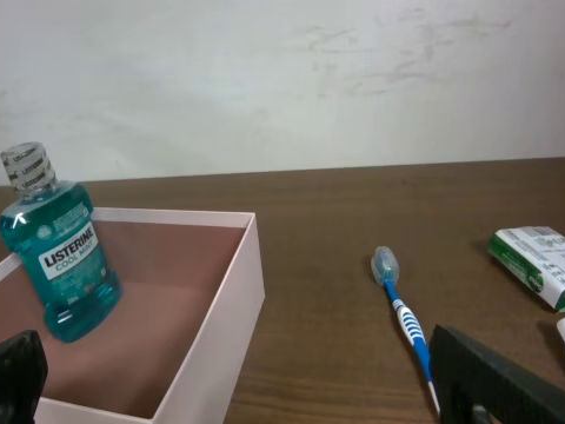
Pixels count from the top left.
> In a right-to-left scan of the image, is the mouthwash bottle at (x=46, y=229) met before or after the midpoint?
After.
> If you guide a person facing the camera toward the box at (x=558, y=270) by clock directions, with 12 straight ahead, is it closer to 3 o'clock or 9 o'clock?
9 o'clock.
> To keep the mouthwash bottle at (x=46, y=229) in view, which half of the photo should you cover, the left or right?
Right.
